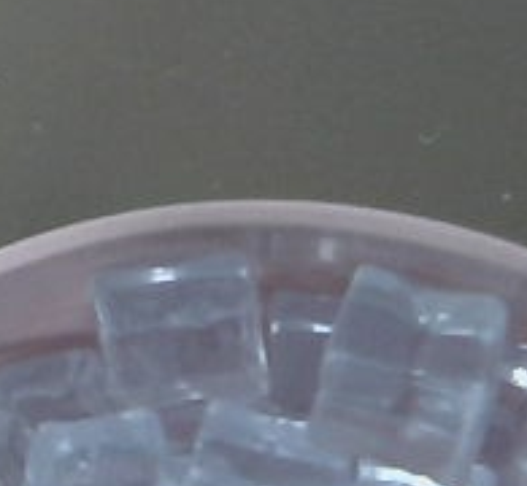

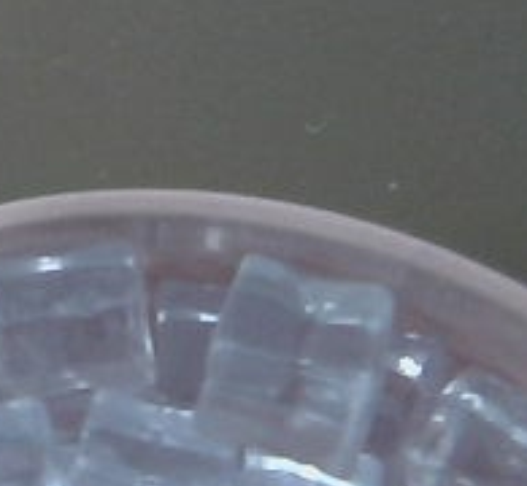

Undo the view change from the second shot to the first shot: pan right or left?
right
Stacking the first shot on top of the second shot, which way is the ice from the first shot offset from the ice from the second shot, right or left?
right
